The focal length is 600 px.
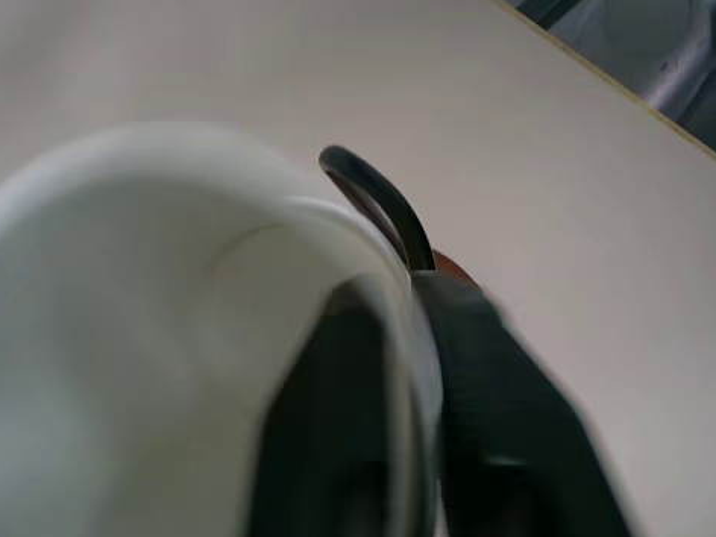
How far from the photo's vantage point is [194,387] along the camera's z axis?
0.414 feet

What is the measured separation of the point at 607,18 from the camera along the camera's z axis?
0.407 m

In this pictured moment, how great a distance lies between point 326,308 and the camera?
0.075 m

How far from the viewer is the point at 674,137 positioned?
0.258 meters

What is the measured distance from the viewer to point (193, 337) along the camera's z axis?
12.8 cm

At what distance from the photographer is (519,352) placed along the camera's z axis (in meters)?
0.070
